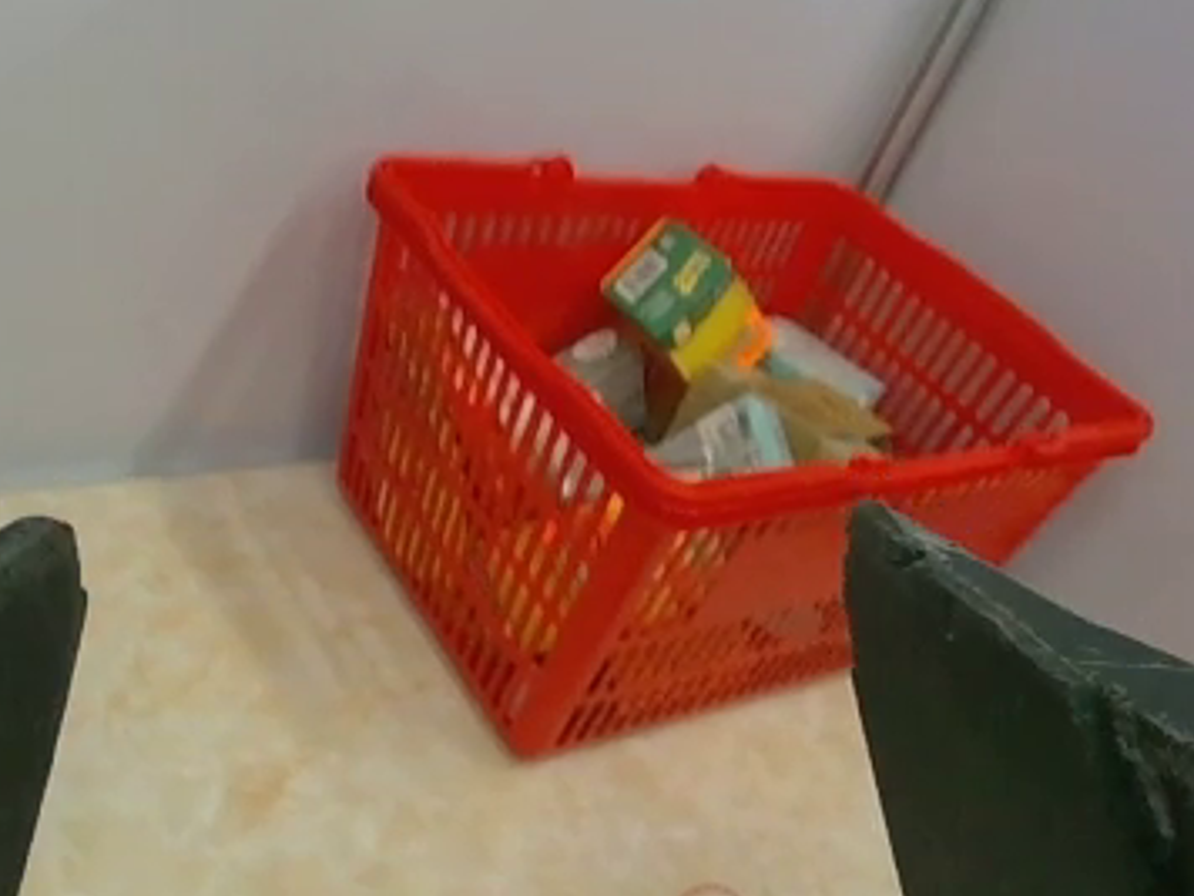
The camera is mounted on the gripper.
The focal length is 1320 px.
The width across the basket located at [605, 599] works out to 47.0 centimeters.
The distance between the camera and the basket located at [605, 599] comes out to 66.1 centimeters.
